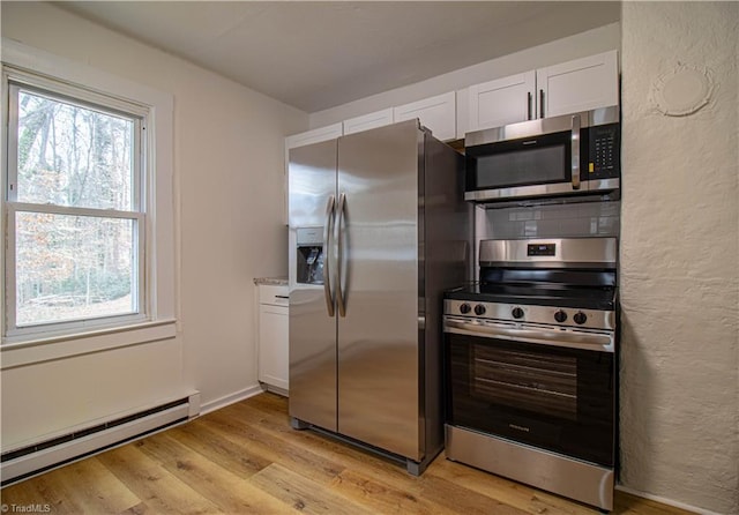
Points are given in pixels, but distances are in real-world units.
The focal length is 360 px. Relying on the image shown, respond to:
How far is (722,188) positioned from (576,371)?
3.20 ft

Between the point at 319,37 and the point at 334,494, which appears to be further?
the point at 319,37

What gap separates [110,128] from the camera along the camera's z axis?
2273 mm

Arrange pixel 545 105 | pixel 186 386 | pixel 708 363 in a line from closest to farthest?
pixel 708 363 < pixel 545 105 < pixel 186 386

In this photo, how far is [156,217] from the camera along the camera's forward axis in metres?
2.41

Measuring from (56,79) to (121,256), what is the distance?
1.03 m

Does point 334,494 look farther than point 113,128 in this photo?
No

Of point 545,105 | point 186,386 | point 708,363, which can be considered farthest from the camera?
point 186,386

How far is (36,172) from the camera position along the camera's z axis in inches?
77.2

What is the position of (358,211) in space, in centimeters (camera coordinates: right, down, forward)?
(-6, -26, 205)

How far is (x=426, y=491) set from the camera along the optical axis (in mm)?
1742

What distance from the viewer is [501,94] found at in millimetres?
2180

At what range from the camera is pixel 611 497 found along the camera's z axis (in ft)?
5.06

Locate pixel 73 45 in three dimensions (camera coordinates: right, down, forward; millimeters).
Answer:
(-1670, -1194, 2057)

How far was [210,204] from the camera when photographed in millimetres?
2730

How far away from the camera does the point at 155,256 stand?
2410 millimetres

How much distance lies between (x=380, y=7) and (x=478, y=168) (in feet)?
3.39

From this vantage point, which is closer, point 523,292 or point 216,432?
point 523,292

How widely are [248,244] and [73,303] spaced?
121cm

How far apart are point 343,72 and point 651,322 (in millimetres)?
2484

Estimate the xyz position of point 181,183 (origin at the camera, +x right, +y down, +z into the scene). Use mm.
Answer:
(-1312, -521, 2551)

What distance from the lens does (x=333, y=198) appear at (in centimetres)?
215

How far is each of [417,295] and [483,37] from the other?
66.6 inches
